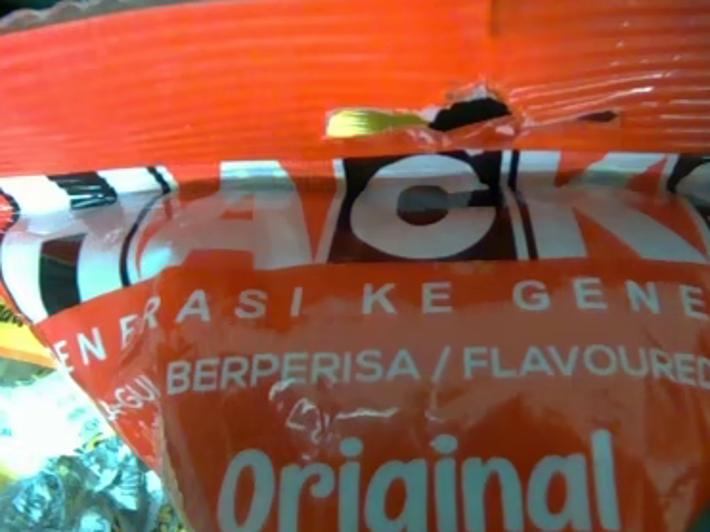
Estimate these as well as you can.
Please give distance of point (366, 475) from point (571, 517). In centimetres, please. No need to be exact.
approx. 2 centimetres
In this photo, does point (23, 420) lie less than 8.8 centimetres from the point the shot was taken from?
no
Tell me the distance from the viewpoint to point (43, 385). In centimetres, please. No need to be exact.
approx. 13 centimetres
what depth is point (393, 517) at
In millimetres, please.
approx. 59 millimetres
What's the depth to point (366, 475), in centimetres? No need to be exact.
approx. 6 centimetres
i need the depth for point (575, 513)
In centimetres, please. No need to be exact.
approx. 6 centimetres
